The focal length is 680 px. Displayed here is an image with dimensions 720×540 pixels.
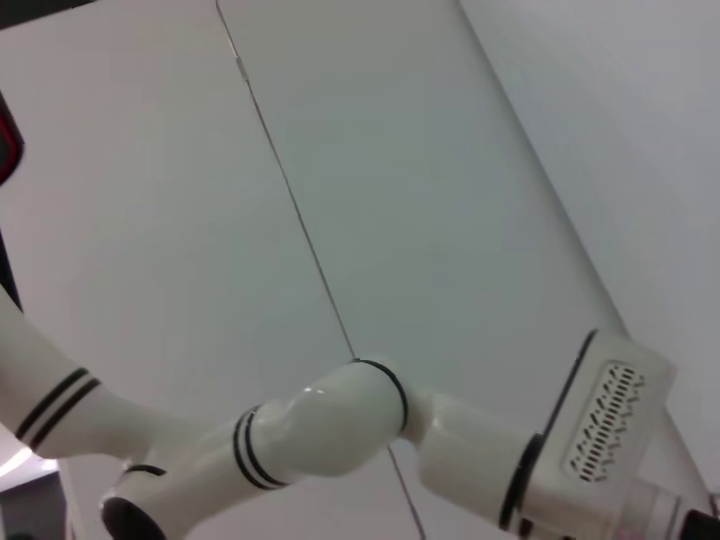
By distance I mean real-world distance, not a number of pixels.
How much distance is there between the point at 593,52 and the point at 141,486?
763 millimetres

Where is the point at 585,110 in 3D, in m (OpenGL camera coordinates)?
(0.306, 0.227, -0.965)

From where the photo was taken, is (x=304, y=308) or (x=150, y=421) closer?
(x=150, y=421)

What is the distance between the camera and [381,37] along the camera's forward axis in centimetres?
113.9

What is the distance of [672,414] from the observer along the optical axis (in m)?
0.985

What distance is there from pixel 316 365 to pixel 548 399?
1.111 ft

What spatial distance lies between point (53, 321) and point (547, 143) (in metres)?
0.771

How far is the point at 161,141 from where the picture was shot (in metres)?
1.042

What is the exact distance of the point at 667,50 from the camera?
0.801 metres

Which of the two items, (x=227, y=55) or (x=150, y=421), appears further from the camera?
(x=227, y=55)

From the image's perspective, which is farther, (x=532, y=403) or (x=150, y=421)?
(x=532, y=403)

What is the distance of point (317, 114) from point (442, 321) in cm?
38.4

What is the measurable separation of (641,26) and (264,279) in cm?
59.4

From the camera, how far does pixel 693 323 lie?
2.928 feet

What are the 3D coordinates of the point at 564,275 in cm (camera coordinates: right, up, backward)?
(30.2, -0.5, -105.0)

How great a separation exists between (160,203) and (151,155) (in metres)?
0.078

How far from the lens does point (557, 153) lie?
105.2cm

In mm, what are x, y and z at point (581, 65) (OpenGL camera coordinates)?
(293, 284, -944)

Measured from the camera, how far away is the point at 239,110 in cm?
107.2

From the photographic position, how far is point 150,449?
56.3 centimetres

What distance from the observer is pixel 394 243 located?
1.038m
